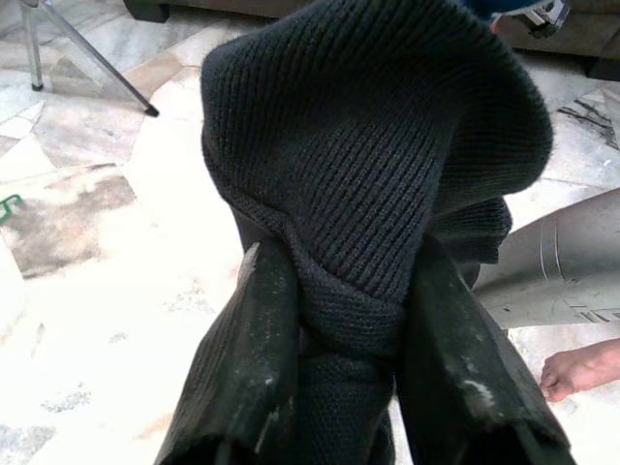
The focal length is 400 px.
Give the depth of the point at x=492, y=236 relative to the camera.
From where the picture was taken, the point at x=492, y=236 is about 11.2 cm away.
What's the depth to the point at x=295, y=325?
From the viewpoint of this photo, the point at x=295, y=325 is 6.4 cm away.
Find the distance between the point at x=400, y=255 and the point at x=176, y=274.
The vector from the point at x=400, y=255 to the point at x=176, y=274 has a length of 88.6 cm.
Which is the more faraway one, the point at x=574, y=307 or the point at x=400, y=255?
Between the point at x=574, y=307 and the point at x=400, y=255, the one lying at greater depth is the point at x=574, y=307.
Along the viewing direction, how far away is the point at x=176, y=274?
The distance between the lens and the point at x=176, y=274 is 88.7 cm.
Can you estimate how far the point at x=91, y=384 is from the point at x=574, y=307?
The direct distance between the point at x=574, y=307 and the point at x=91, y=384 works out to 82.8 cm.
